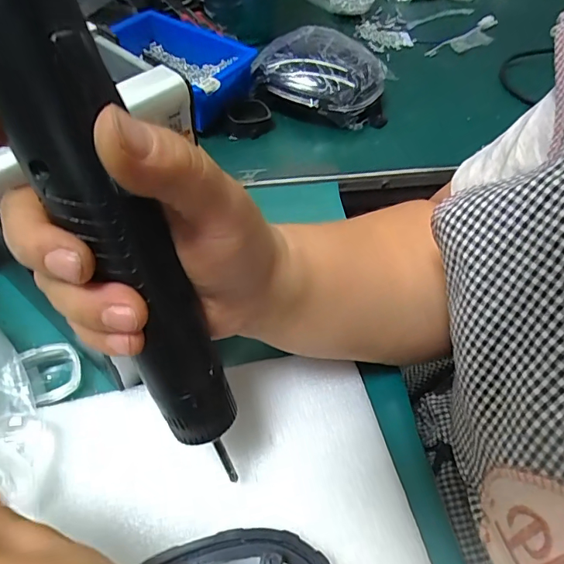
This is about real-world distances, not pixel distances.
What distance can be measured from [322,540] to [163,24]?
0.51 m

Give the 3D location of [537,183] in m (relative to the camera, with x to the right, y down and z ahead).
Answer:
(0.116, -0.044, 0.206)

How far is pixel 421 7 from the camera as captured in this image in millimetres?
689

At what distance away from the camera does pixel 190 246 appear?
174mm

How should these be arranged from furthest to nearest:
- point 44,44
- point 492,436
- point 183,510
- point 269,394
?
1. point 269,394
2. point 183,510
3. point 492,436
4. point 44,44

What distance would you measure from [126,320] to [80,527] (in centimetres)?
14.6

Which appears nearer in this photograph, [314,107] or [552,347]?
[552,347]

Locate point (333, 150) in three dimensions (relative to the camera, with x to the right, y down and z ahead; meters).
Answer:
(0.053, -0.135, 0.467)

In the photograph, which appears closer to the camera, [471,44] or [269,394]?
[269,394]

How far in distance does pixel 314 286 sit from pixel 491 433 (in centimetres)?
10.8

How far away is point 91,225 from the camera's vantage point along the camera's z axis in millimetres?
156

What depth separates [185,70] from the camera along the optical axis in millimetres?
508

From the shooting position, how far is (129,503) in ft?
0.81

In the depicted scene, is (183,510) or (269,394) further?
(269,394)

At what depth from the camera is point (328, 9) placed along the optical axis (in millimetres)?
654

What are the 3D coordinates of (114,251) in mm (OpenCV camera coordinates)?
(-60, -11, 163)

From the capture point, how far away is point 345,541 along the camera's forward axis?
245 millimetres

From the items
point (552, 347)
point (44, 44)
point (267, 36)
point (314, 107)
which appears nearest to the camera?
point (44, 44)

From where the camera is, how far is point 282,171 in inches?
17.36

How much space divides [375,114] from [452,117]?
9.3 cm

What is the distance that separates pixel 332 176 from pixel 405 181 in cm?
7.9

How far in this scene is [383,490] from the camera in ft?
0.87
